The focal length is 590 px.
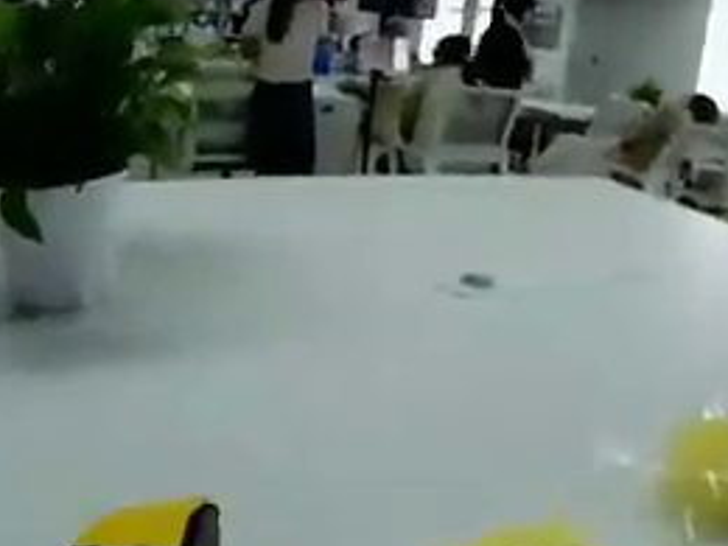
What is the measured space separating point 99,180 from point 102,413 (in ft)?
0.746

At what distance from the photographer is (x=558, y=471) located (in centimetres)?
36.8

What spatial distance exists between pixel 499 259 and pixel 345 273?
0.703 ft

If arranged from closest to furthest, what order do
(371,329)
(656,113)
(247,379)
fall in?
(247,379), (371,329), (656,113)

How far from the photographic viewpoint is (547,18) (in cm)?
350.6

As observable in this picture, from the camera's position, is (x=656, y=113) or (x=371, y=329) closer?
(x=371, y=329)

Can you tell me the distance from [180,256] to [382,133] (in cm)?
274.4

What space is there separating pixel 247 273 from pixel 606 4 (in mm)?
6104

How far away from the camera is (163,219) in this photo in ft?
2.719

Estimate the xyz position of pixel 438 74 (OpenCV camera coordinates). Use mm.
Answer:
(322, -935, 2682)

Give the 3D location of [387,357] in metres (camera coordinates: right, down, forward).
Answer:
(0.019, 0.073, 0.515)

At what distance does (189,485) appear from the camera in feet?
1.142

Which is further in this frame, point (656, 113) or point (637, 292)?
point (656, 113)

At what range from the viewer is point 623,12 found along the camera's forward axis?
5.226 metres

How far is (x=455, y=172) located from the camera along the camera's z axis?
2.694m

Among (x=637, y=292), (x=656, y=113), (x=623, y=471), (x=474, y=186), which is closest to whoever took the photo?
(x=623, y=471)

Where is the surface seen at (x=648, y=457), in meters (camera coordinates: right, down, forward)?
(0.195, 0.138, 0.376)

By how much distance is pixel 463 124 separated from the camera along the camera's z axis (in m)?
2.654

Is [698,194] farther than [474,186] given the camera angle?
Yes

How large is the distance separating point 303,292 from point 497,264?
264 mm

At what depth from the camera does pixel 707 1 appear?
4.328 meters

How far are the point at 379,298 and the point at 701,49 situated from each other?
17.263 ft

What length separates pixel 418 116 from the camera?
2.809 metres
